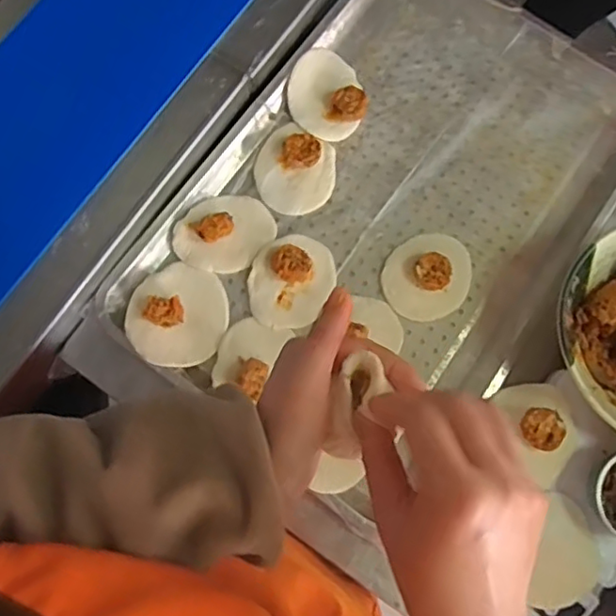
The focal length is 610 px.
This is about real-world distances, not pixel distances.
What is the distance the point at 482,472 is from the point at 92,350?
48.2cm

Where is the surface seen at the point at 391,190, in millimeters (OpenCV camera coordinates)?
(93, -132, 678)

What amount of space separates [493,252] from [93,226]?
42.6cm

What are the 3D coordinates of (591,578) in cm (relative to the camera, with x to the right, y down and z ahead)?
(25.5, 24.4, 57.8)

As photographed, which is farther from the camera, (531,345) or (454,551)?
(531,345)

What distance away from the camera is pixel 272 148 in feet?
2.204

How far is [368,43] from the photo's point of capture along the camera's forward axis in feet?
2.321

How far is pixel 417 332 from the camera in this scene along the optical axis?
656mm

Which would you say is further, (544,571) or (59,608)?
(544,571)

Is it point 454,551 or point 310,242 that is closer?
point 454,551

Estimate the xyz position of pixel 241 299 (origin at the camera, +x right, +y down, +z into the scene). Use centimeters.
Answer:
(-7.1, -1.0, 64.6)

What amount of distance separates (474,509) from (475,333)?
1.321ft

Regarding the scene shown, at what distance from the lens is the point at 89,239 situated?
59.9 cm

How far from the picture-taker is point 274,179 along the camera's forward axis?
666 millimetres

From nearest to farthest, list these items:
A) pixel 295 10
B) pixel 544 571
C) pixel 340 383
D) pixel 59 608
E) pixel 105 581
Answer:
pixel 59 608
pixel 105 581
pixel 340 383
pixel 544 571
pixel 295 10

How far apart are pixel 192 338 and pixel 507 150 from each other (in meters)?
0.410

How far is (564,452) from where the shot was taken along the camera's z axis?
0.601m

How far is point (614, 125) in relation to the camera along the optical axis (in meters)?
0.692

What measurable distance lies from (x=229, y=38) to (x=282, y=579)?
0.533 m

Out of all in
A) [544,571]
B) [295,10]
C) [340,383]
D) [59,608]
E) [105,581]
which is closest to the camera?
[59,608]

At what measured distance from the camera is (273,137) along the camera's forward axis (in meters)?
0.672

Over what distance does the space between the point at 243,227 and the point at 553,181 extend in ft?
1.149

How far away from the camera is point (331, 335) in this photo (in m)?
0.334
